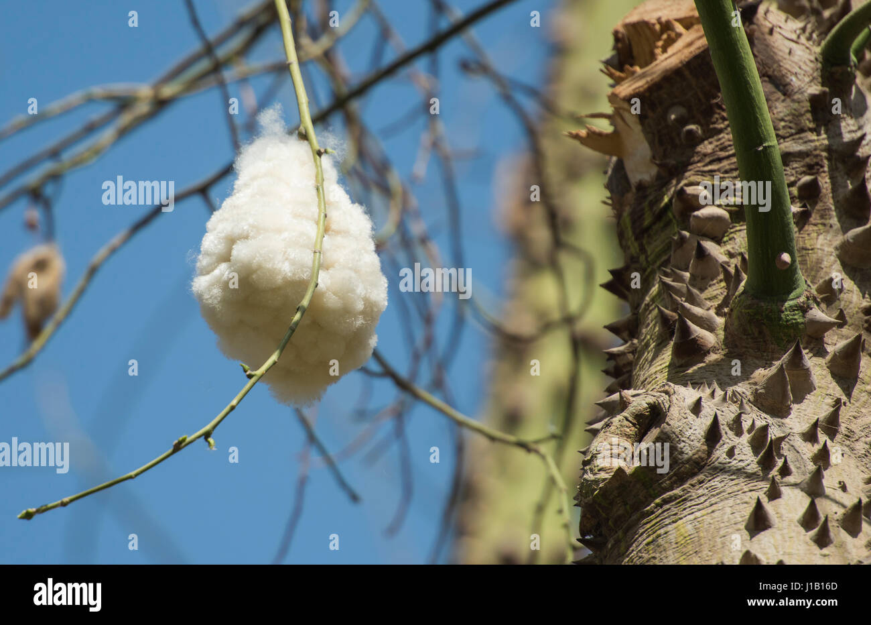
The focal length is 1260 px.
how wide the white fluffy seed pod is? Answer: Looks like 9.3 cm.
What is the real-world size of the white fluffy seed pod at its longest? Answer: About 14.5 cm, I think.
